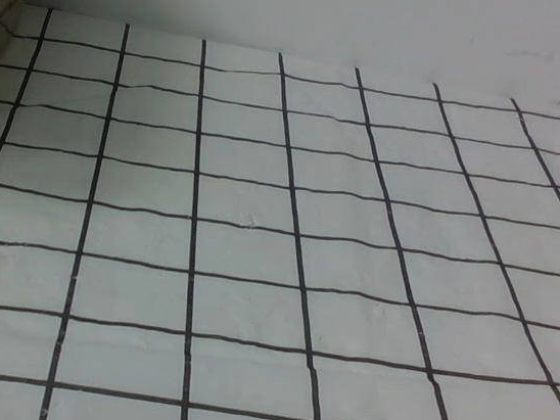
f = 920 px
Question: Along the viewing direction, how far away is the point at (16, 200)?
A: 33.0 in
B: 15.8 in
C: 7.6 in
D: 3.7 in
Answer: B

Question: Compute the norm of the vector from the point at (253, 290) to the point at (398, 375).
A: 3.9 in
B: 2.7 in
Answer: B

Question: is the point at (551, 322) closer than 30 in to the camera
A: Yes
B: No
Answer: A

Question: What distance is the point at (398, 375) from the camera at?
A: 30.9 in
B: 14.3 in
C: 6.7 in
Answer: B

Question: Which of these is closer to the viewer: the point at (82, 216) or the point at (430, 147)?
A: the point at (430, 147)
B: the point at (82, 216)
Answer: B

Question: Need to know if the point at (67, 3) is further from the camera than the point at (253, 290).
A: Yes
B: No
Answer: A

